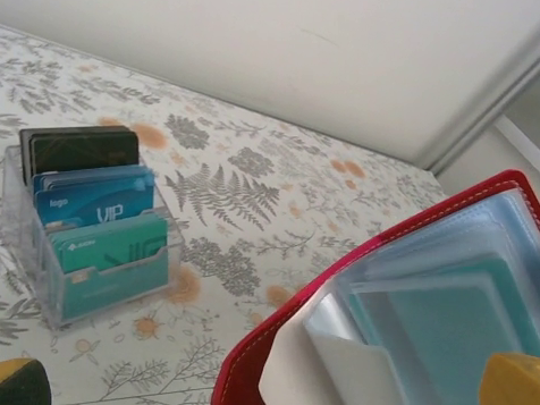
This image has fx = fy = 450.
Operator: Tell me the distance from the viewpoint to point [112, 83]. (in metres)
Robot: 0.529 m
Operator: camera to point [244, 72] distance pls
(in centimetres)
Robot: 70.0 cm
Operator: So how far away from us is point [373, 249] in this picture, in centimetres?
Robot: 17.3 cm
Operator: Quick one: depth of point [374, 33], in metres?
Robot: 0.721 m
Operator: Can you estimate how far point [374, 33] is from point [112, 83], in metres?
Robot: 0.423 m
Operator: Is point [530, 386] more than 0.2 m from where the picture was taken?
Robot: no
